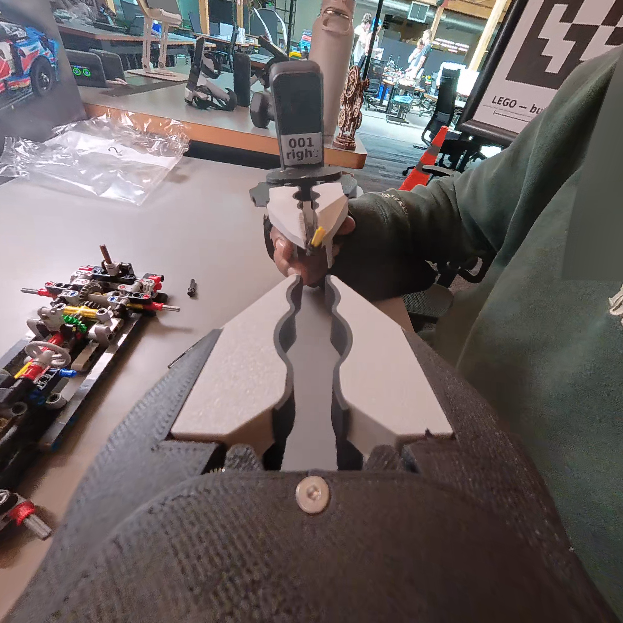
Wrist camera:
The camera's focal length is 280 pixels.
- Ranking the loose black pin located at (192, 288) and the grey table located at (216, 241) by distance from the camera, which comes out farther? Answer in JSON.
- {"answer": "grey table"}
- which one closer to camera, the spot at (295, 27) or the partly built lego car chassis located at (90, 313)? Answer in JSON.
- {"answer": "partly built lego car chassis located at (90, 313)"}
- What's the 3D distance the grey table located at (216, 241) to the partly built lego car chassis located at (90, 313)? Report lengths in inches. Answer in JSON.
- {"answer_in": 7.4}
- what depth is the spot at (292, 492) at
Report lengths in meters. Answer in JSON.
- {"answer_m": 0.051}
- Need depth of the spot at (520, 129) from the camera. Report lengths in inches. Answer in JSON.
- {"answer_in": 19.1}
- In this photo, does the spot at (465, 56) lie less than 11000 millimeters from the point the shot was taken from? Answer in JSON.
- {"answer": true}
